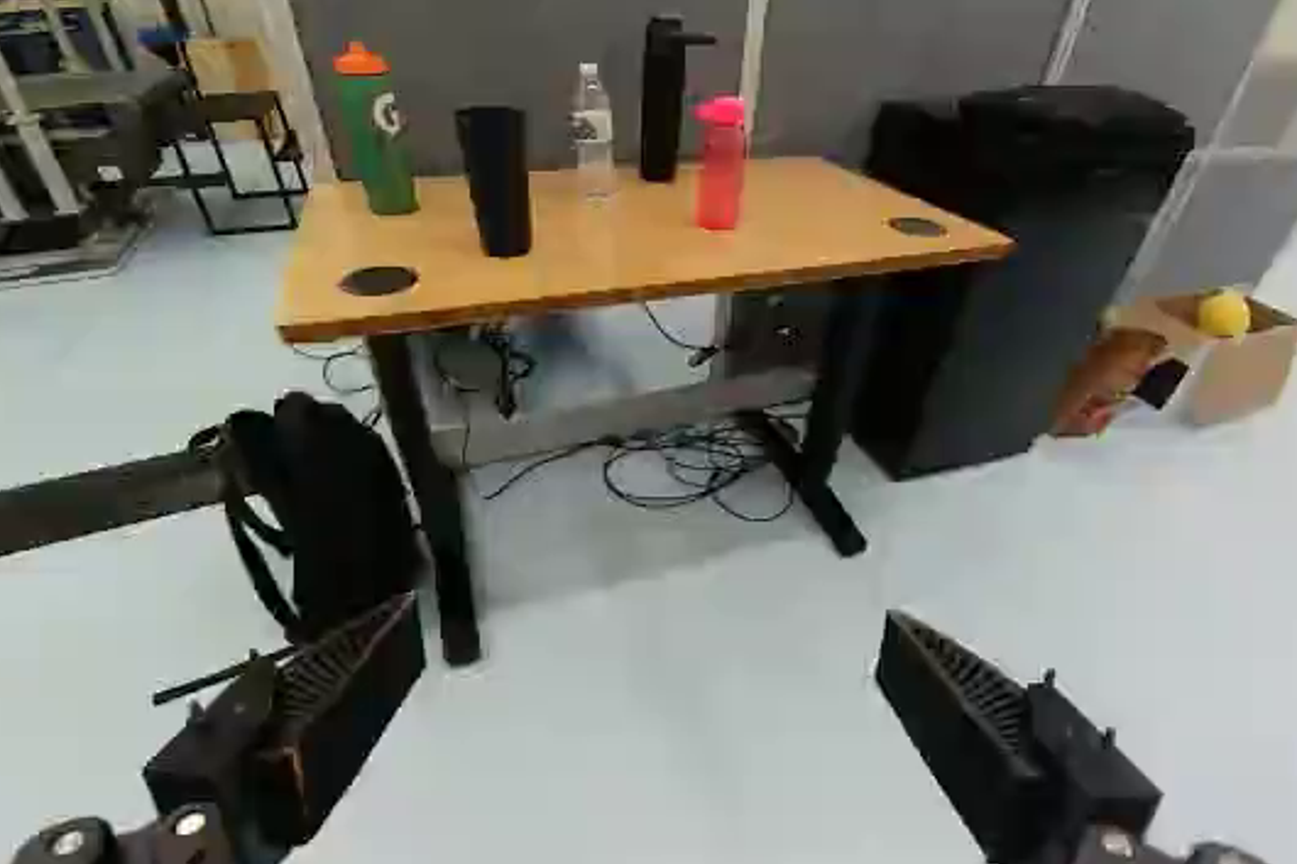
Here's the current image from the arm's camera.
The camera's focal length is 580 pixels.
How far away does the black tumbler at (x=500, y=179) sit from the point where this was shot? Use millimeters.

800mm

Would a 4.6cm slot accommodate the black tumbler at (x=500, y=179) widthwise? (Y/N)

N

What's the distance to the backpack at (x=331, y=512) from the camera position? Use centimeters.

107.4cm

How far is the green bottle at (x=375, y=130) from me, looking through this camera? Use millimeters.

884mm

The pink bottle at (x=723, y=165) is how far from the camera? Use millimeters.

910mm

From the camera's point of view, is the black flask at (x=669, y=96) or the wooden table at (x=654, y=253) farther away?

the black flask

